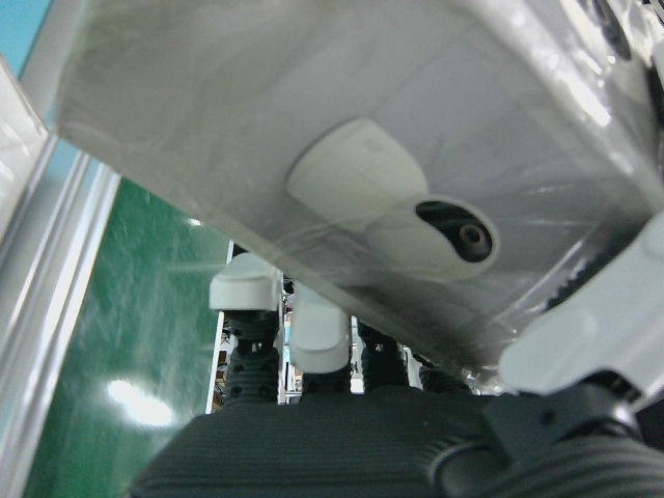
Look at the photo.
Looking through the camera, point (199, 139) is about 96 millimeters away.
The depth of point (243, 216) is 107 millimeters.
The box at pixel (342, 156) is at a depth of 92 millimeters.
From the lens, point (494, 219) is about 96 millimeters away.
Point (489, 268) sits 103 millimeters from the camera.
